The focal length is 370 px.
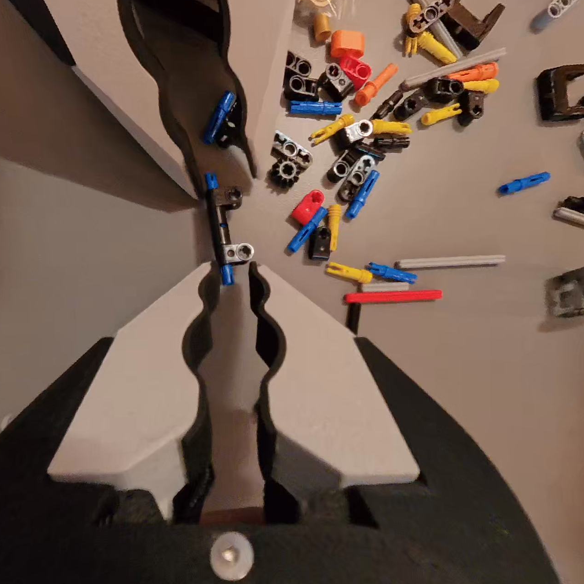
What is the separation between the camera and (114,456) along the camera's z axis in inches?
2.39

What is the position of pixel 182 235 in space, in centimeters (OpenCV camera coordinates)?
(-5.1, -2.6, 15.9)

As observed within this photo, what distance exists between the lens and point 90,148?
0.485 ft

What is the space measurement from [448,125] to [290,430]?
18.2 centimetres

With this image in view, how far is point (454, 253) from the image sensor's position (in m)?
0.198

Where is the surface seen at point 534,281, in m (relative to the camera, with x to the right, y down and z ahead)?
(0.119, -0.005, 0.210)

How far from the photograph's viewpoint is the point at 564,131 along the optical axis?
0.216 m

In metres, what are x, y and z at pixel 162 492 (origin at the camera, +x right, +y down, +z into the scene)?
(-0.025, 0.038, 0.066)

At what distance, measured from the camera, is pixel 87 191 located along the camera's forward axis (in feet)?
0.483

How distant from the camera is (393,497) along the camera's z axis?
63mm

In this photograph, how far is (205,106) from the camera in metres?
0.163

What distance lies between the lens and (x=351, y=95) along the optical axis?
183mm

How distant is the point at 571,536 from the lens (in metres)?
0.214
